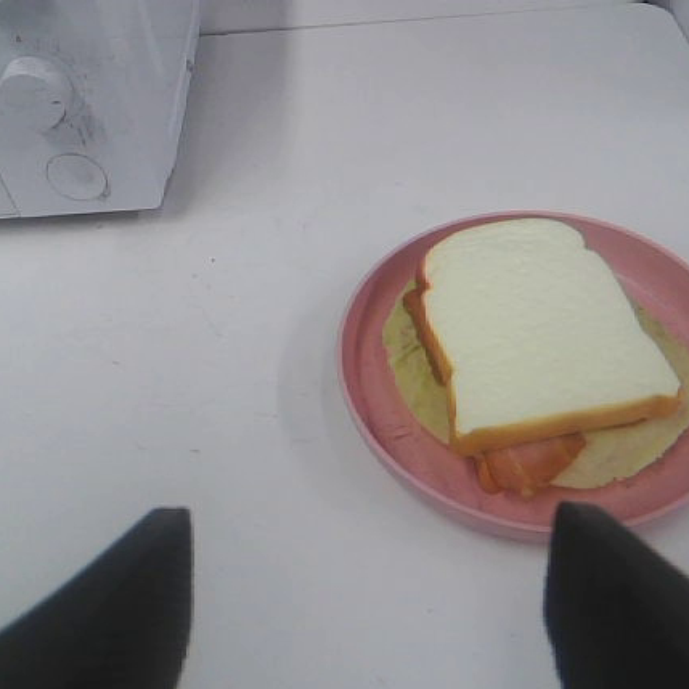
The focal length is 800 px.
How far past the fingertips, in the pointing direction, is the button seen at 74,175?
Around 16.0 inches
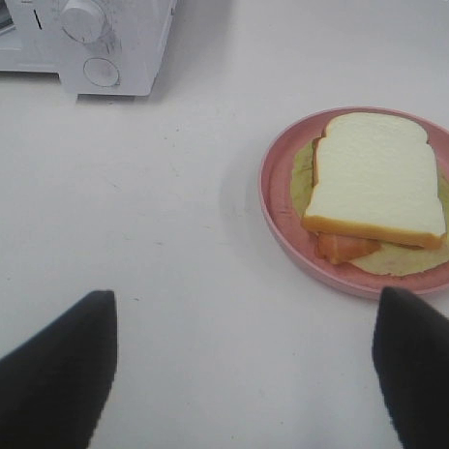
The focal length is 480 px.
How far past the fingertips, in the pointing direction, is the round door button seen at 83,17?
Around 14.4 inches
